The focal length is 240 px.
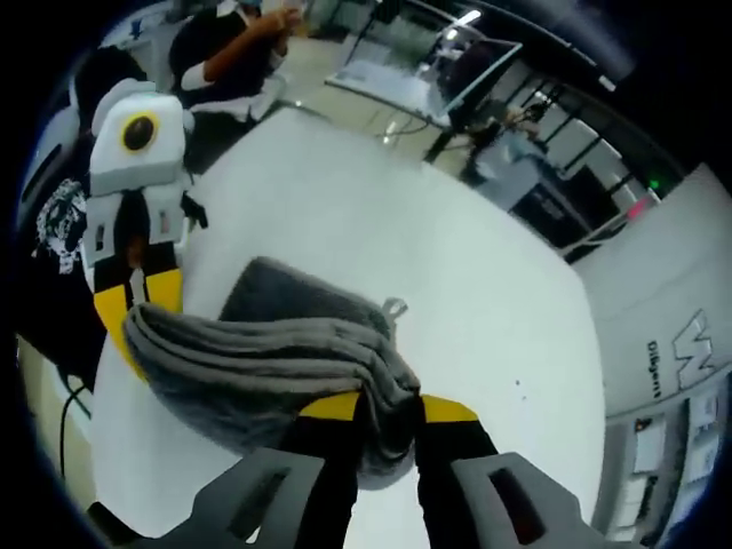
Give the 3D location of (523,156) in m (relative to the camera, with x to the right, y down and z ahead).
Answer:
(1.271, -1.166, 1.689)

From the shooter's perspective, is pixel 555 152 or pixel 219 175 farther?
pixel 555 152

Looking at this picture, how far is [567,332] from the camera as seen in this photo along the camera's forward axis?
0.514m

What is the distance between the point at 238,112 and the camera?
20.90 inches

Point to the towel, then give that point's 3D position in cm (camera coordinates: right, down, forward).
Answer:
(246, 366), at (-6.2, 3.7, 9.4)

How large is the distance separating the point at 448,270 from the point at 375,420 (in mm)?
323

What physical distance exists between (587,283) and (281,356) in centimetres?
275.2

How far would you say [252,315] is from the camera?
0.212m

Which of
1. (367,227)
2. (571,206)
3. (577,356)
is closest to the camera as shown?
(367,227)

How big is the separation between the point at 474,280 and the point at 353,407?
1.212 ft

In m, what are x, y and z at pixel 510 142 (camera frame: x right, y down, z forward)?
(1.255, -1.397, 1.824)

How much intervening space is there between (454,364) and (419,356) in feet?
0.195

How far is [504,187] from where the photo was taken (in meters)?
1.956

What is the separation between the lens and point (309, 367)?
0.342 ft

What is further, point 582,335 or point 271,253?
point 582,335

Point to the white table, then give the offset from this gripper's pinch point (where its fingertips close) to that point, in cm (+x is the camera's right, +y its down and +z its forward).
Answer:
[378,246], offset (-1.7, -11.2, 22.0)

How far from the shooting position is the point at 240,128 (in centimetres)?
55.8

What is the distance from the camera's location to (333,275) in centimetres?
29.6

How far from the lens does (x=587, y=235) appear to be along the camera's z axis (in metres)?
1.812
